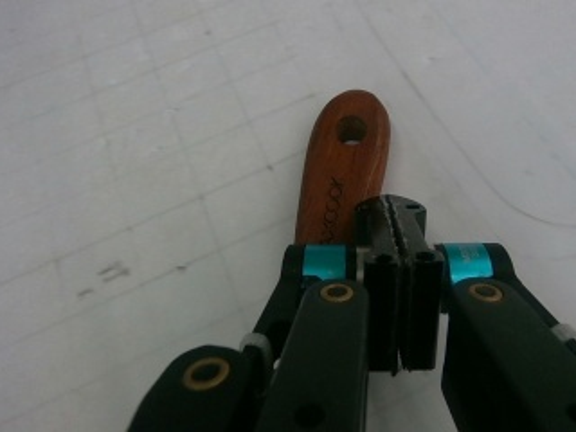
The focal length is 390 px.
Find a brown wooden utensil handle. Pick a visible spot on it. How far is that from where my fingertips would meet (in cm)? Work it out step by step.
Where the fingertips would meet: pixel (376, 238), depth ≈ 11.2 cm
Brown wooden utensil handle: pixel (346, 155), depth ≈ 9.8 cm
Ahead = object depth − fingertip depth = 9.8 − 11.2 = -1.4 cm
Right of the fingertips ≈ -0.9 cm
Down from the fingertips ≈ -2.1 cm
Straight-line distance = √(ahead² + right² + down²) = √((-1.4)² + (-0.9)² + (-2.1)²) = 2.7 cm
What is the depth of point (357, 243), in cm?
9.0
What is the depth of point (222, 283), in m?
0.112
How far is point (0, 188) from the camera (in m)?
0.129
